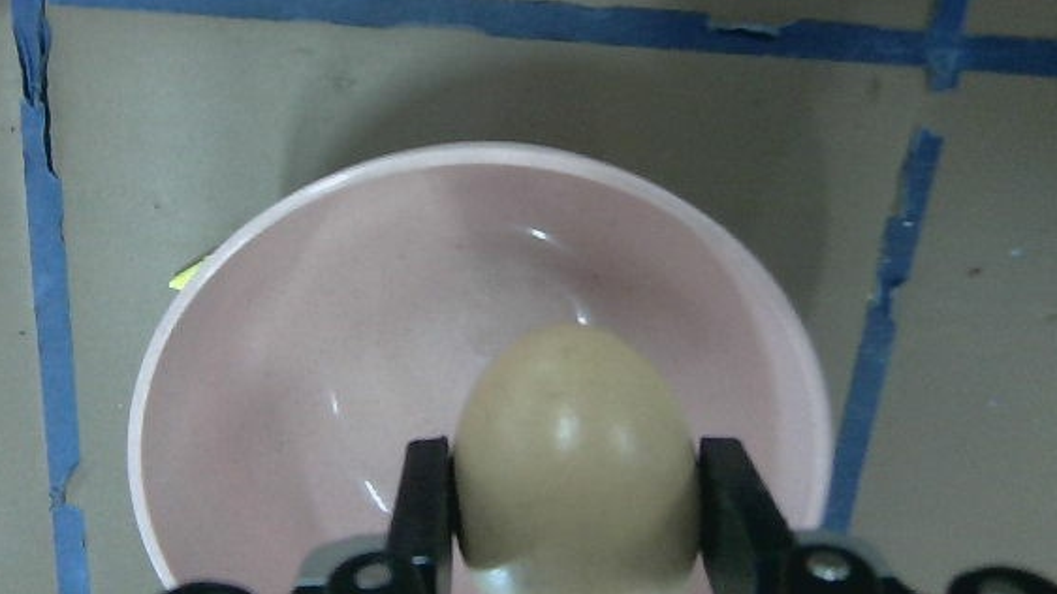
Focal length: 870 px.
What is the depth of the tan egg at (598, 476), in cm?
14.1
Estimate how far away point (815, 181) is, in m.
0.256
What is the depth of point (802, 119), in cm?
25.1
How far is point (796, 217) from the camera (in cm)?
25.9
